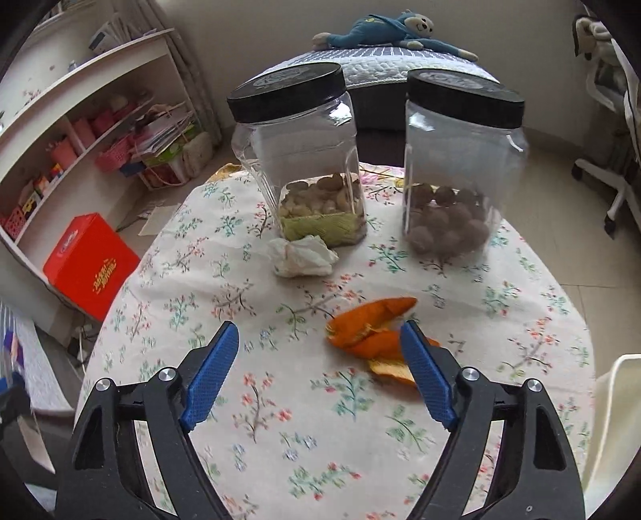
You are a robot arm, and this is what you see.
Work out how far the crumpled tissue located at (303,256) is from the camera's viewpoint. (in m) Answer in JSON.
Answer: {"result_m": 0.211}
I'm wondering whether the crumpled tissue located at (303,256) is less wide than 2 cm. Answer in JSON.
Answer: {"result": false}
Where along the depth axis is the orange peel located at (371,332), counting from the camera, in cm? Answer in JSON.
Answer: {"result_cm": 17.8}
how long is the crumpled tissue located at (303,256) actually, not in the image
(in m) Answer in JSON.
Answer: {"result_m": 0.063}
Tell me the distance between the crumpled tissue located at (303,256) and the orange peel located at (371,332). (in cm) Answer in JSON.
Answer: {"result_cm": 8.5}
